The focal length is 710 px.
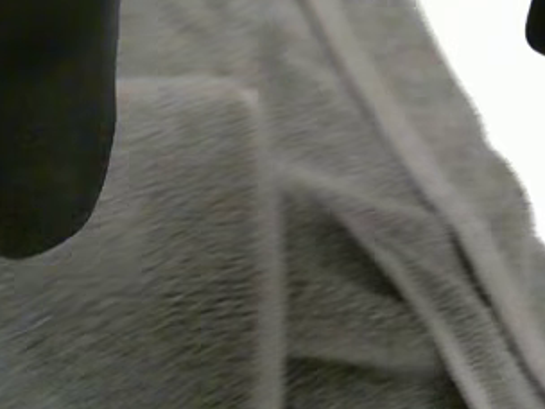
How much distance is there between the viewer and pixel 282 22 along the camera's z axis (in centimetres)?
37.6

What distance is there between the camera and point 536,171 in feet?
1.449

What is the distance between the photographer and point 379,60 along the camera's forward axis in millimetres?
379

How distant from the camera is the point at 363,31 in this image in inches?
15.24

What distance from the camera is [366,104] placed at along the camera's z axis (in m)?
0.358

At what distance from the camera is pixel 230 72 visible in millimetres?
348

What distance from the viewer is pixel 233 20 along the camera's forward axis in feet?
1.204

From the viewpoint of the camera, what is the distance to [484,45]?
1.650ft

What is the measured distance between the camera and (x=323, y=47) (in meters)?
0.376
